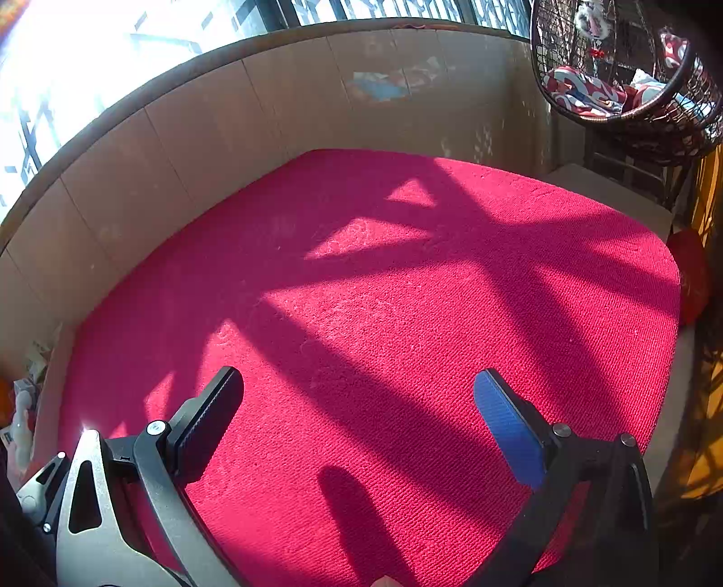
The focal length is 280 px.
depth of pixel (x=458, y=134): 29.5in.
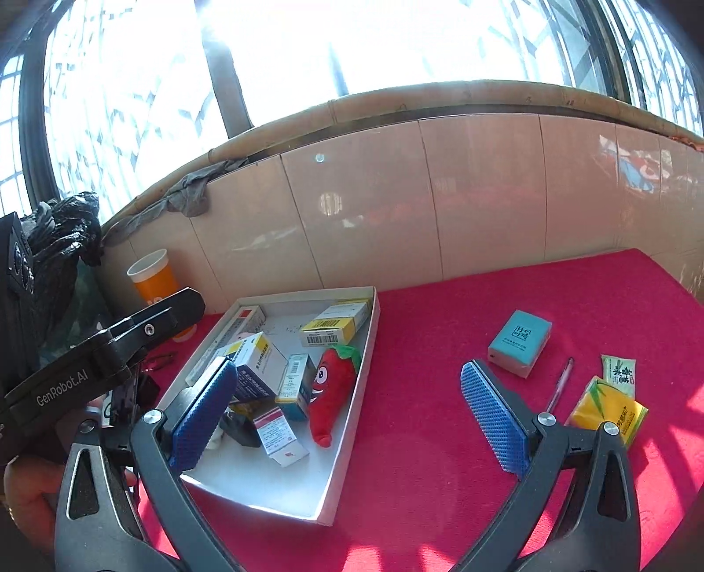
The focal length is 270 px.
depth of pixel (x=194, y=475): 8.4in.
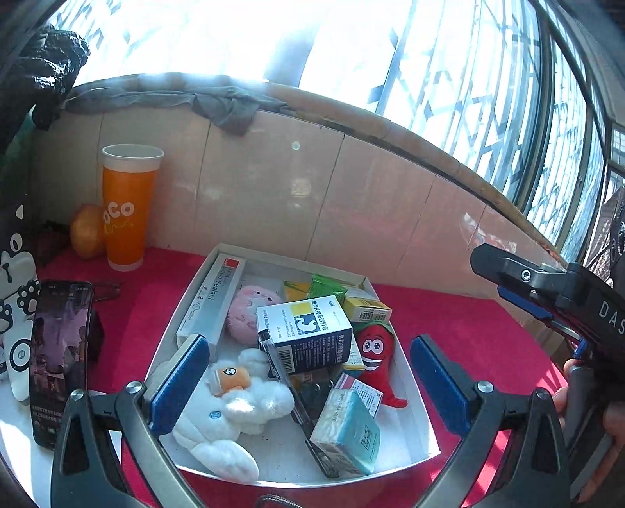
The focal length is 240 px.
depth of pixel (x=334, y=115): 13.3in.
